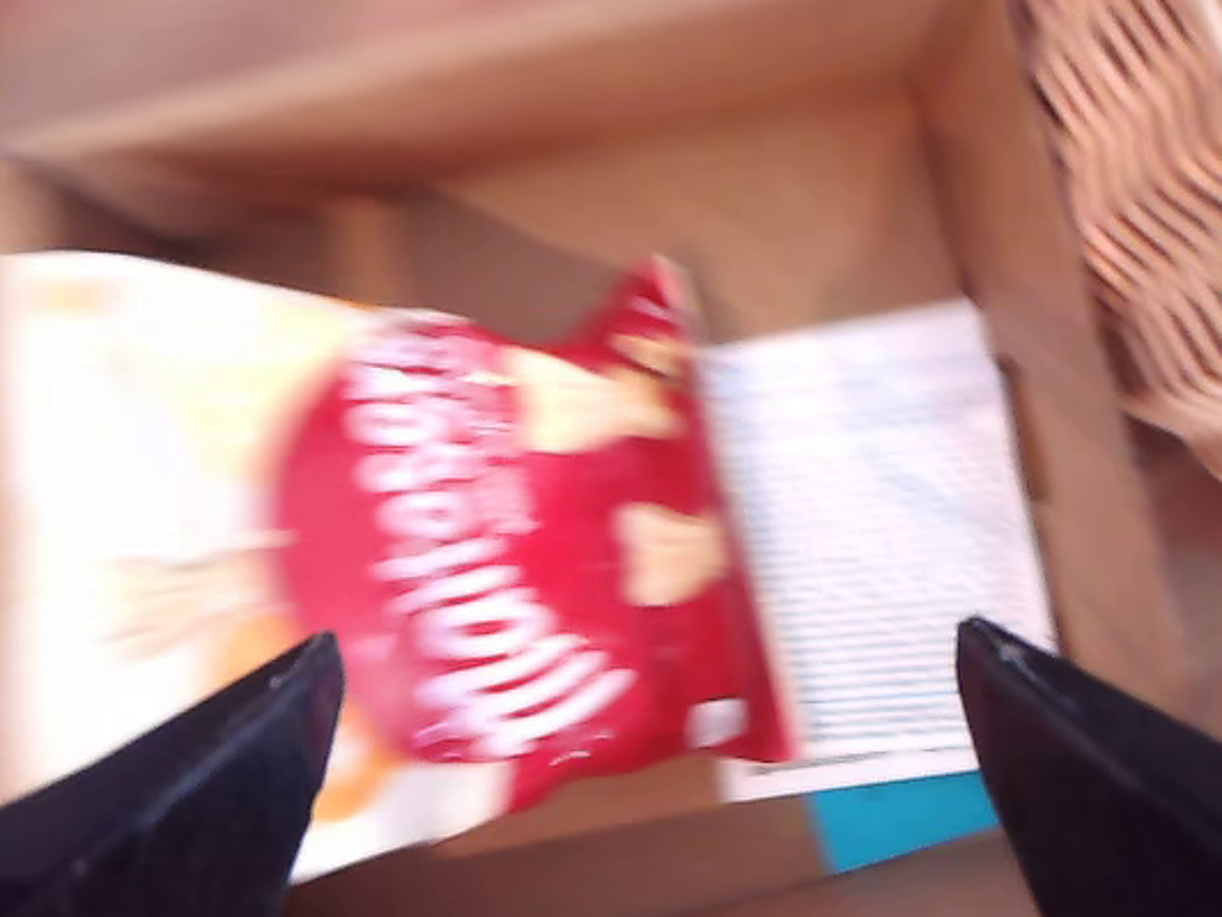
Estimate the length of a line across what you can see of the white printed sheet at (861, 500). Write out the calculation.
Physical span ≈ 9.6 cm
Edge pixels: (839, 324), (897, 777)
Span in pixels = √((897 − 839)² + (777 − 324)²) = 457 px
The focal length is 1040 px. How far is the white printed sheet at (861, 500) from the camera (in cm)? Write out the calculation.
Depth = focal length × physical span ÷ span in pixels = 1040 × 9.6 ÷ 457 = 21.8 cm
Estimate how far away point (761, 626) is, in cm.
20.7
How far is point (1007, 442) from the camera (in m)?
0.214
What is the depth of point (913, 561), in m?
0.217
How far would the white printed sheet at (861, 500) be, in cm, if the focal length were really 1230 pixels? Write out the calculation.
Depth = focal length × physical span ÷ span in pixels = 1230 × 9.6 ÷ 457 = 25.8 cm
